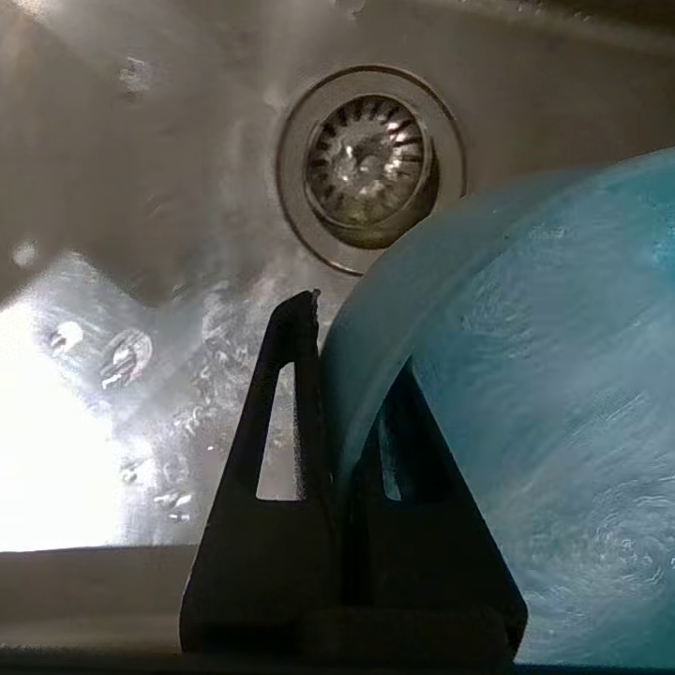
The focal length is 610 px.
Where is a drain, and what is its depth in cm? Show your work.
Location: (368, 148)
Opposite edges: (288, 218), (439, 100)
Apparent size = √((439 - 288)² + (218 - 100)²) = 192 px
Real size ≈ 10.9 cm
Depth = focal length · real size / apparent size = 610 · 10.9 / 192 = 34.6 cm
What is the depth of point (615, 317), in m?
0.142
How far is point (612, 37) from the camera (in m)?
0.358
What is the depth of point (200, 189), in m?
0.319
